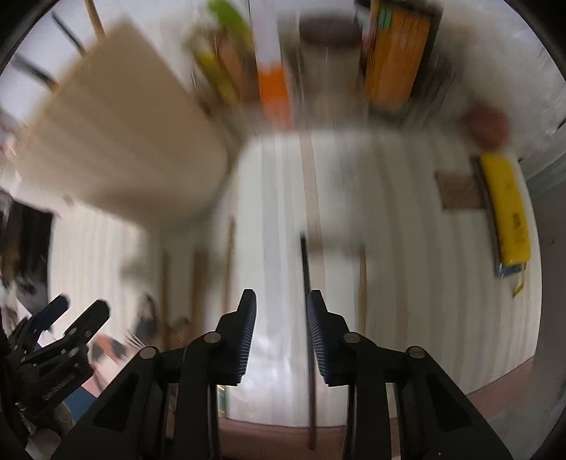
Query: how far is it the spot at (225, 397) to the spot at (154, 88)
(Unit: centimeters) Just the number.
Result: 30.4
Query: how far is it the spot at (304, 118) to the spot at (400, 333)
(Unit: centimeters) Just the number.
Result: 24.7
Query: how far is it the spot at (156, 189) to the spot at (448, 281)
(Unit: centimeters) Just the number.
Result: 29.4
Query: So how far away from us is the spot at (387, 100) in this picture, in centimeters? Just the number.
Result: 17.2
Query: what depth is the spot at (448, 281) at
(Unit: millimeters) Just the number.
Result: 180
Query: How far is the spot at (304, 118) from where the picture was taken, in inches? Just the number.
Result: 8.1
